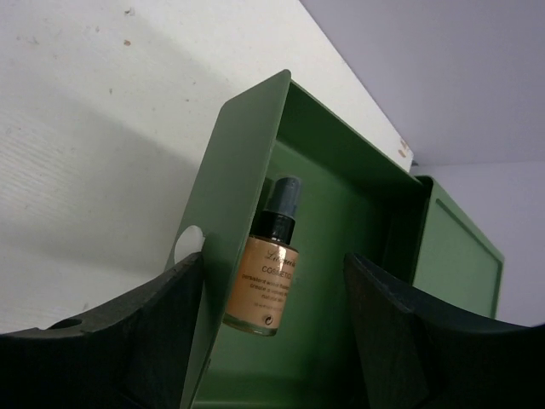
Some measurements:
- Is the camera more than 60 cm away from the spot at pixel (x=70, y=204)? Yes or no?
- No
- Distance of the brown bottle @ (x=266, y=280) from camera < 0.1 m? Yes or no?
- No
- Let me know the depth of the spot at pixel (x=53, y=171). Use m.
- 0.262 m
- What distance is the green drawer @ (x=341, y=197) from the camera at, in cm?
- 26.5 cm
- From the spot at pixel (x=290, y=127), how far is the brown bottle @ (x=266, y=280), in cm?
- 9.5 cm
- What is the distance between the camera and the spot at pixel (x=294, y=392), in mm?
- 243 mm
